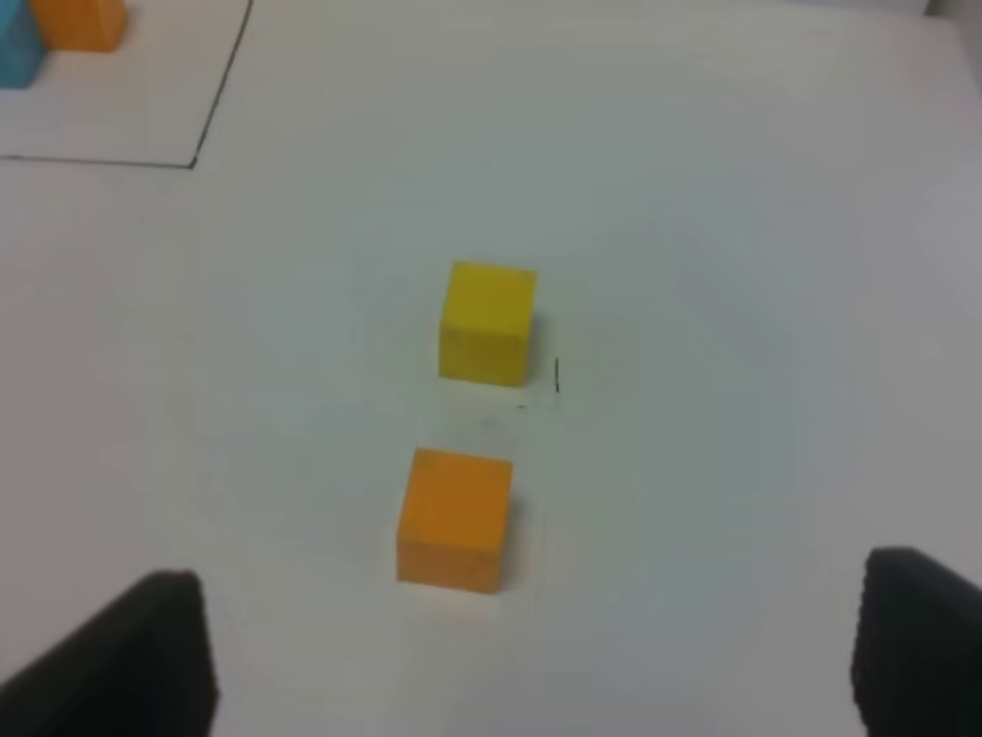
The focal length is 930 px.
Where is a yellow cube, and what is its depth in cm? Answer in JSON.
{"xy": [488, 323], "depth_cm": 42.3}
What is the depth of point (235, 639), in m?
0.37
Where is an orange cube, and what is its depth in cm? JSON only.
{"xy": [454, 519], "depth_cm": 36.3}
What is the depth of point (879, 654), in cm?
11.3
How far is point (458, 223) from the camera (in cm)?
52.1
